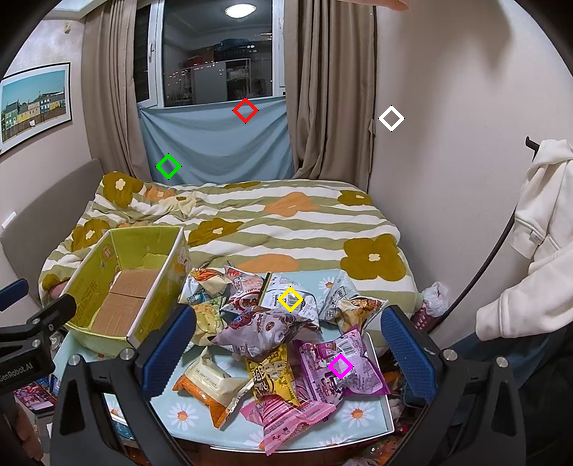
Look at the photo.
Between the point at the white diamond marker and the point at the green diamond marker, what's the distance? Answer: About 168.3 cm
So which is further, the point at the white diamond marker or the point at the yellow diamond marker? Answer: The point at the white diamond marker
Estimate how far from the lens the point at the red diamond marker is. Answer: About 137.2 cm
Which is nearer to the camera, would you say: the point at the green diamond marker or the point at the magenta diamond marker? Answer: The point at the magenta diamond marker
